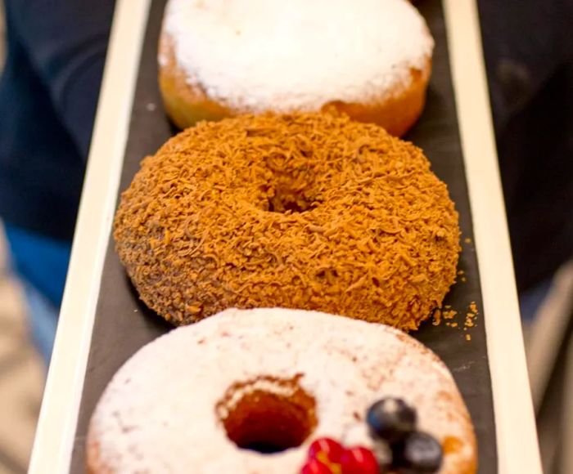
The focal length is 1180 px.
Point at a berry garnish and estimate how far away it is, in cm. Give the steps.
Location: (390, 419)
Endpoints: (366, 415), (415, 423)
Size in the image = sqrt((415 - 366)**2 + (423 - 415)**2) = 50 px
Real size ~ 1.1 cm
Depth = focal length * real size / size in the image = 1180 * 1.1 / 50 = 26.0 cm
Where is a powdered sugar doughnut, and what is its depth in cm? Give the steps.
Location: (268, 394)
Endpoints: (94, 413), (451, 381)
Size in the image = sqrt((451 - 94)**2 + (413 - 381)**2) = 358 px
Real size ~ 8.8 cm
Depth = focal length * real size / size in the image = 1180 * 8.8 / 358 = 29.0 cm
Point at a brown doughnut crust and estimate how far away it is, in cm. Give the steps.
Location: (289, 221)
Endpoints: (117, 216), (458, 228)
Size in the image = sqrt((458 - 117)**2 + (228 - 216)**2) = 341 px
Real size ~ 9.6 cm
Depth = focal length * real size / size in the image = 1180 * 9.6 / 341 = 33.2 cm
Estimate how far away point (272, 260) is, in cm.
32.0
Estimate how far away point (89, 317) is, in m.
0.338
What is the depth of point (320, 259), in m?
0.317
